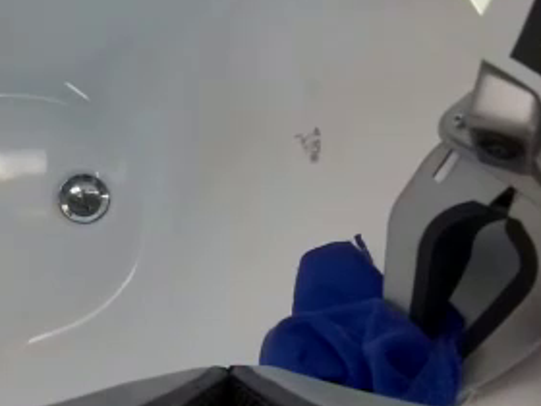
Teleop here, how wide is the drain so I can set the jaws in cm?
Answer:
7.1
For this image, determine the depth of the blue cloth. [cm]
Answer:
12.2
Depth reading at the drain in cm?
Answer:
35.8
